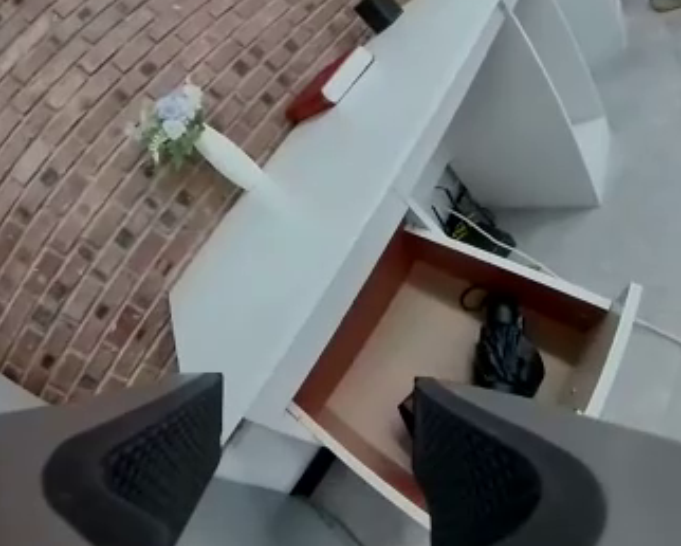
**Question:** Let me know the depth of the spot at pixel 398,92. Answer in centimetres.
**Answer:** approximately 43.9 centimetres

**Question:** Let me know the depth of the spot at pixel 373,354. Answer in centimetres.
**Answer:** approximately 50.5 centimetres

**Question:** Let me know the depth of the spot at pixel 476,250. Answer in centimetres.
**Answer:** approximately 40.2 centimetres

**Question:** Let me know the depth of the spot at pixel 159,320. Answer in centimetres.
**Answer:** approximately 76.7 centimetres

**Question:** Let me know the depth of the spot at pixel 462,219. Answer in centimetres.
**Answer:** approximately 112.7 centimetres

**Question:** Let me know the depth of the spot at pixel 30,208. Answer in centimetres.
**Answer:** approximately 55.9 centimetres

